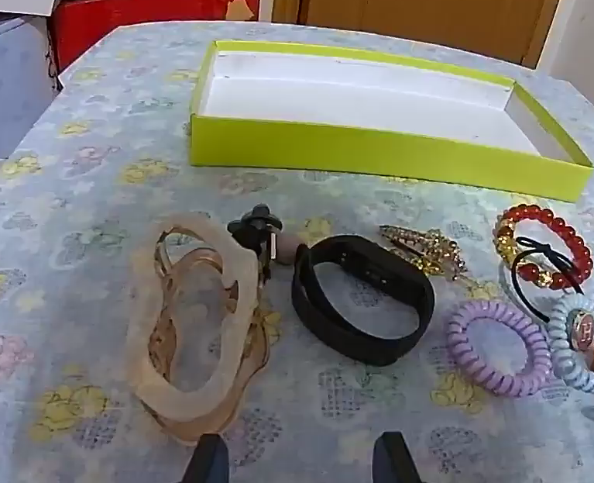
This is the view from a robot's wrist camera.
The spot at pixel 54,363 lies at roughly 6.8 inches from the camera.
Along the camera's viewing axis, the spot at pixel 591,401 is 7.3 inches out.
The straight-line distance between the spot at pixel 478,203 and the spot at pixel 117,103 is 10.8 inches.
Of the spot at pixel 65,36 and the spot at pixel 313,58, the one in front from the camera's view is the spot at pixel 313,58.
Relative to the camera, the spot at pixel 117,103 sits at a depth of 13.6 inches.
